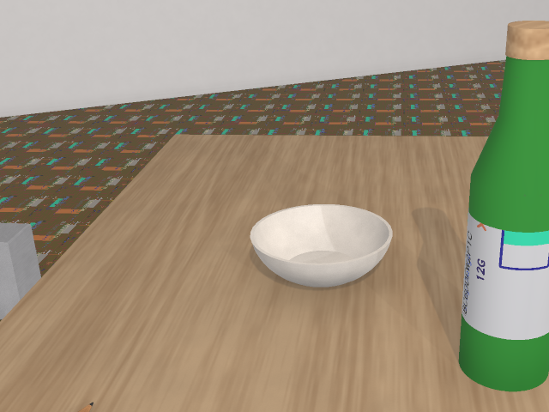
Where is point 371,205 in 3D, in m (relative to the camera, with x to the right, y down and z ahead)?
(0.102, 0.000, 0.761)

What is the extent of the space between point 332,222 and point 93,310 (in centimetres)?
22.7

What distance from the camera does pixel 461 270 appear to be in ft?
2.038

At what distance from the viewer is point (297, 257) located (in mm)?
649

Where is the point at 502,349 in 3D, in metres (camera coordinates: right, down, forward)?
(0.146, 0.092, 0.458)

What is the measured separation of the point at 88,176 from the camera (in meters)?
2.719

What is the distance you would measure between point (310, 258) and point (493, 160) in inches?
9.95

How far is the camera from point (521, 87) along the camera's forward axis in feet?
1.336

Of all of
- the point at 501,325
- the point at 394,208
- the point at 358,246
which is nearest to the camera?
the point at 501,325

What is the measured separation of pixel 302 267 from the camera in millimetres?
566

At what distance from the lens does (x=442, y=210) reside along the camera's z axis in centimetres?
74.1

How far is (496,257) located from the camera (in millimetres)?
437

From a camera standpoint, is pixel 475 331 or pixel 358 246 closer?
pixel 475 331

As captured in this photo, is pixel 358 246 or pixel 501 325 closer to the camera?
pixel 501 325

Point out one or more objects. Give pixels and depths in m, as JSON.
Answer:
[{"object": "bottle", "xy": [517, 221], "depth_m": 0.422}, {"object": "bowl", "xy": [321, 243], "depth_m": 0.664}]

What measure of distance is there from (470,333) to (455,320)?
78 millimetres

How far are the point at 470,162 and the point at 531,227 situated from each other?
0.459 metres

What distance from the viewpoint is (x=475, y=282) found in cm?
45.6
